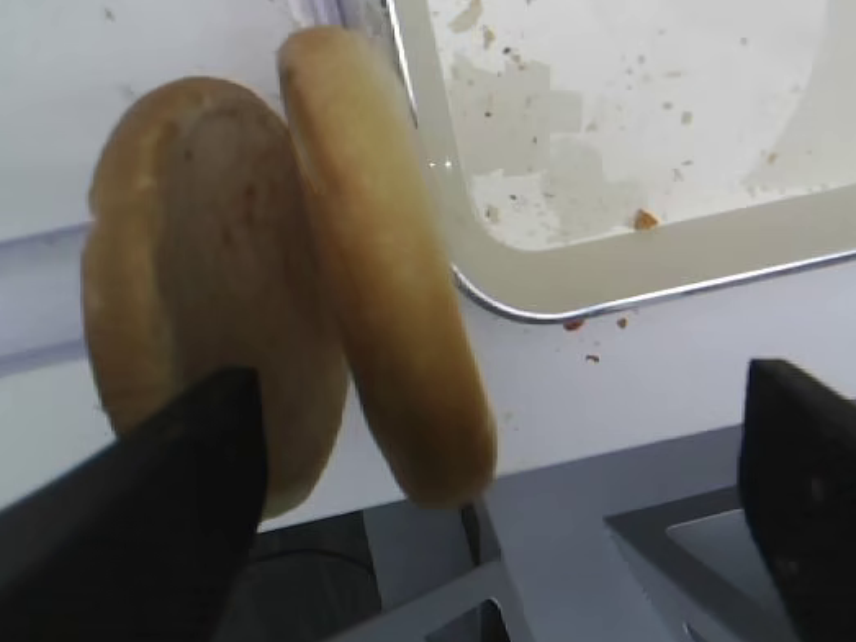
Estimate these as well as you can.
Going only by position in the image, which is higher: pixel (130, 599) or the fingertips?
The fingertips are higher in the image.
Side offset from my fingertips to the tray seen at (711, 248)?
Roughly 5.5 centimetres to the right for the tray seen at (711, 248).
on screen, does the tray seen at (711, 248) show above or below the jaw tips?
In the 2D image, the tray seen at (711, 248) is above the jaw tips.
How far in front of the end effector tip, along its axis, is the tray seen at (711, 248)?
Roughly 9.2 centimetres ahead of the tips.
